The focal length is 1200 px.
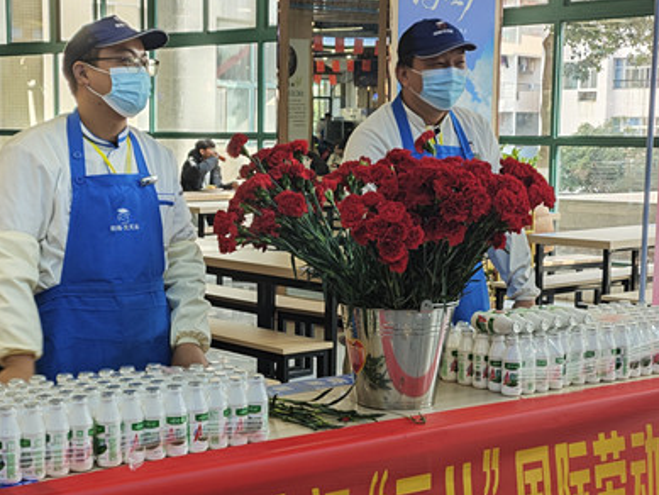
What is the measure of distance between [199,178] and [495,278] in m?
5.14

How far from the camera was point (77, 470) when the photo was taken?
242 centimetres

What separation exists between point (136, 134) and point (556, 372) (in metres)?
1.35

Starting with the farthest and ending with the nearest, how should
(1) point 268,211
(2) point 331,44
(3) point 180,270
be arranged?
(2) point 331,44
(3) point 180,270
(1) point 268,211

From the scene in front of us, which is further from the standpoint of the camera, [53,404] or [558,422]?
[558,422]

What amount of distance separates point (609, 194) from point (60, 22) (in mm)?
7338

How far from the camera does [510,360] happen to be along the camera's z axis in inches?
127

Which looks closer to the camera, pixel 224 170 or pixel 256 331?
pixel 256 331

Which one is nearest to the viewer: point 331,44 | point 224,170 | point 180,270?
point 180,270

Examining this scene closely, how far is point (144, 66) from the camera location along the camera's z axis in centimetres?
329

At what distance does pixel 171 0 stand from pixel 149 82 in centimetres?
1046

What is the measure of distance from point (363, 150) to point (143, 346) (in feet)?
3.42

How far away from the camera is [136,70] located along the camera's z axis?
128 inches

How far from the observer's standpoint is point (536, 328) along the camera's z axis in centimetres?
338

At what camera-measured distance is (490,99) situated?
7688 mm

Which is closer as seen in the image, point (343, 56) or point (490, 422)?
point (490, 422)

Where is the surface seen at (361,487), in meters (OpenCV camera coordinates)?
(0.07, 0.55, 2.77)

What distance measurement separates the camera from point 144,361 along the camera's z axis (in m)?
3.40

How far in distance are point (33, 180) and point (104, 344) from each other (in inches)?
19.7

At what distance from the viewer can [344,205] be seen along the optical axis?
2.76 meters

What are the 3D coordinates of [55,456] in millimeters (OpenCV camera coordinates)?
(-548, 418, 2372)

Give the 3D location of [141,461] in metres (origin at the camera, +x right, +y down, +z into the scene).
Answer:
(-0.39, 0.45, 2.49)

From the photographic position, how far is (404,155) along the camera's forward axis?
2886mm
